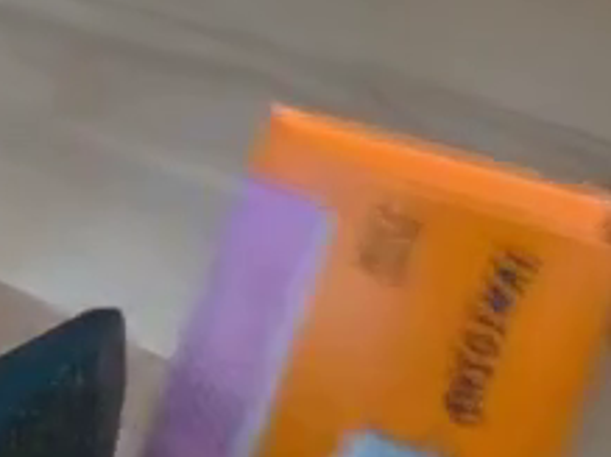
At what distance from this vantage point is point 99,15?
9.48 inches

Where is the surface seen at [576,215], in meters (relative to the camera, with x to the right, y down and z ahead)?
(0.027, -0.001, 0.090)

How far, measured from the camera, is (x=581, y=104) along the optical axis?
210mm

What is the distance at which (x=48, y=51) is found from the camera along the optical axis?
0.243 metres

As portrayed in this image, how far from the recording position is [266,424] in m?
0.094

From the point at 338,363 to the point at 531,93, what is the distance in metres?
0.138

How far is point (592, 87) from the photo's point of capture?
209mm

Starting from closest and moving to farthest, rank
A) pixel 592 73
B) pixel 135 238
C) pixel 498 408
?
pixel 498 408 < pixel 592 73 < pixel 135 238

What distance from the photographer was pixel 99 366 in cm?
10.1

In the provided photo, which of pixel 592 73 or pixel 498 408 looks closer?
pixel 498 408

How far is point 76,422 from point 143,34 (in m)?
0.161

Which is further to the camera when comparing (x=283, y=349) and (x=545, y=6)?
(x=545, y=6)

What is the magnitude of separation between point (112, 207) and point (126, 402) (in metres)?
0.050

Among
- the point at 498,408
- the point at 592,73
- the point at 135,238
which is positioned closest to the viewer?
the point at 498,408

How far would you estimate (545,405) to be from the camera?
8.9cm

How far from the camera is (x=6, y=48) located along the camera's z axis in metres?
0.247

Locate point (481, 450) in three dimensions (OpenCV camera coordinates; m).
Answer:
(0.017, 0.021, 0.089)

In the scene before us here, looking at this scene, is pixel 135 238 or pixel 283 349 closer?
pixel 283 349

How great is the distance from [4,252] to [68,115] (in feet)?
0.132

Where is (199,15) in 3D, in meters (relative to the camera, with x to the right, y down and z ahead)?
(-0.028, -0.056, 0.234)

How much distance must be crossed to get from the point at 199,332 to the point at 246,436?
0.012 m

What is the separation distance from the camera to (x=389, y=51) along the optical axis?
8.71 inches
